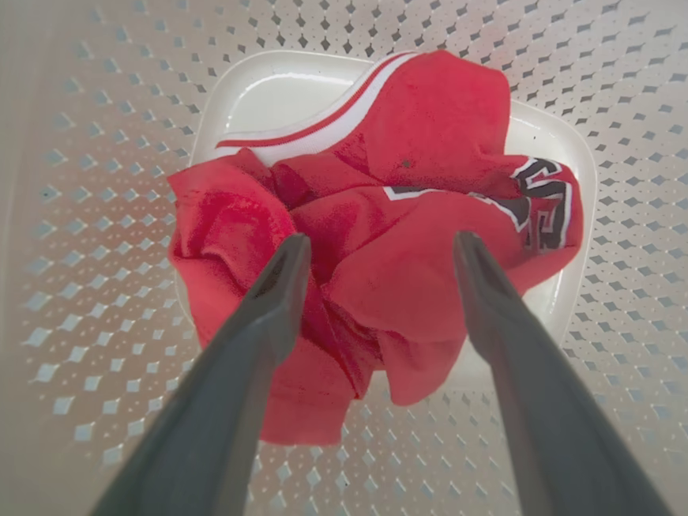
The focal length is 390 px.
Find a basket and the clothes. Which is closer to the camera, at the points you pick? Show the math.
Basket: at (678, 89), depth: about 17.7 cm
Clothes: at (425, 129), depth: about 19.8 cm
Compare the depths: 17.7 < 19.8
Answer: basket
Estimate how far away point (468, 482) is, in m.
0.189
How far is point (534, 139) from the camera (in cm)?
24.9
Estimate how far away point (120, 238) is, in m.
0.170
